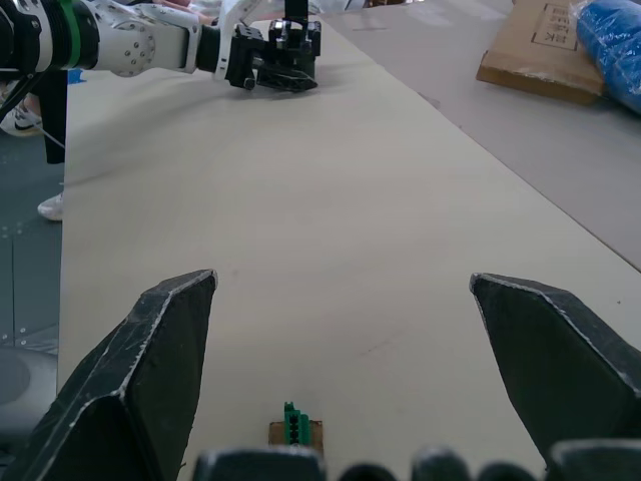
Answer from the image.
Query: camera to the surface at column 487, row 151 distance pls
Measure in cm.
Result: About 40.7 cm from the camera.
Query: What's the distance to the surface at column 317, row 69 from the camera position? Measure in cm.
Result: Somewhere near 54.7 cm.
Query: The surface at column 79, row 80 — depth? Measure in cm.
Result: Approximately 50.2 cm.
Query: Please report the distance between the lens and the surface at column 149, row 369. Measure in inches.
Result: The surface at column 149, row 369 sits about 2.5 in away.
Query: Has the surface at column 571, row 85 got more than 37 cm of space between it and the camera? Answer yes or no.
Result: yes
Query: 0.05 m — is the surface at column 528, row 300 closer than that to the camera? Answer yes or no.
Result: no
